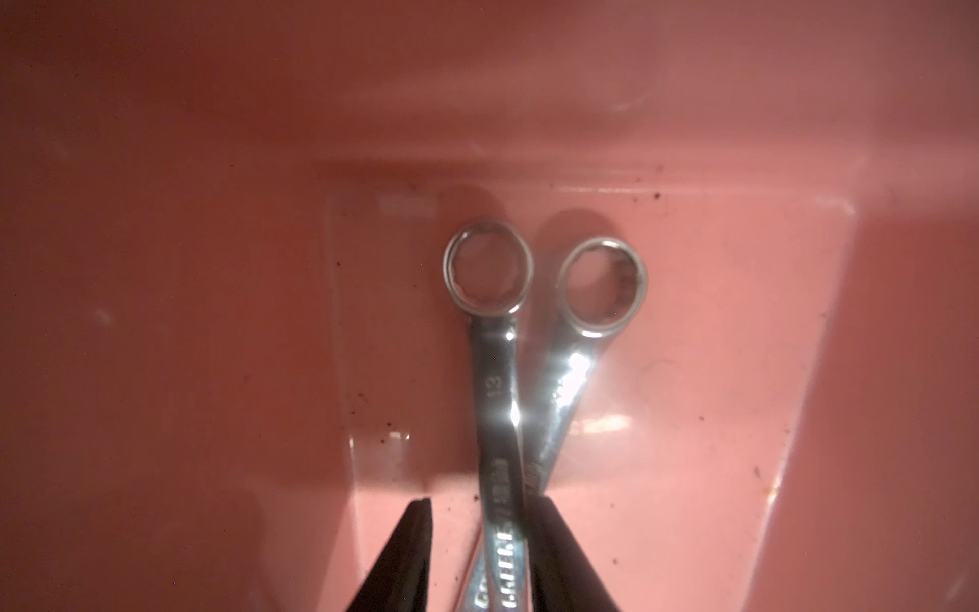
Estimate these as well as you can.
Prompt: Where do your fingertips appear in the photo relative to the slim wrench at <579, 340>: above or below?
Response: In the photo, the fingertips are below the slim wrench at <579, 340>.

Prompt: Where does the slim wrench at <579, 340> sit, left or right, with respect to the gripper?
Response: Easy: right.

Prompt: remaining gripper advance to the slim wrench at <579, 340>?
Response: About 1.7 cm.

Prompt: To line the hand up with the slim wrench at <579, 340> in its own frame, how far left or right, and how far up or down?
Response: Shift 2.6 cm right and 3.9 cm up.

